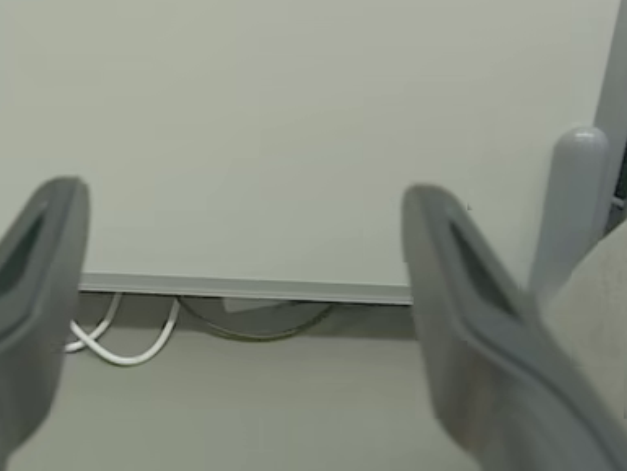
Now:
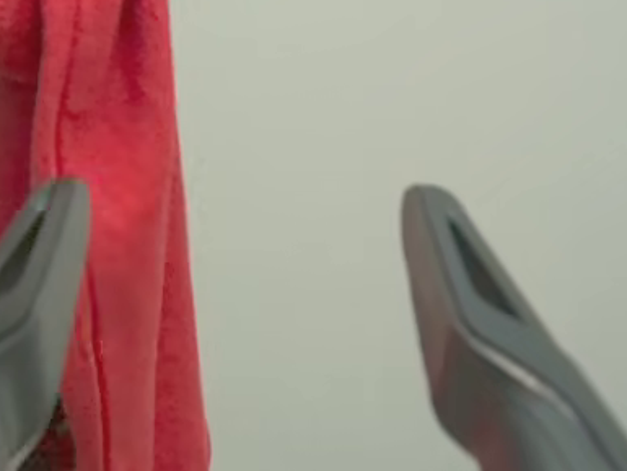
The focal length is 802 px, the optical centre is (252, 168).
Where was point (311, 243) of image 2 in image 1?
out of view
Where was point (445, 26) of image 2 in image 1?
out of view
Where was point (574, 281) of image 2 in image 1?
out of view
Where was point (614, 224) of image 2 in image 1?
out of view
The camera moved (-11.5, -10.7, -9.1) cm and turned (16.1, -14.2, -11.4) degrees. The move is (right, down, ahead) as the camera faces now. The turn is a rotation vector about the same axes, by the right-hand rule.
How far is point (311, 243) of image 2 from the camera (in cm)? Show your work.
In image 1: out of view, so can't triangulate
Depth by eye ~ 73.9 cm
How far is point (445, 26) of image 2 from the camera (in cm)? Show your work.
In image 1: out of view, so can't triangulate
Depth by eye ~ 65.5 cm
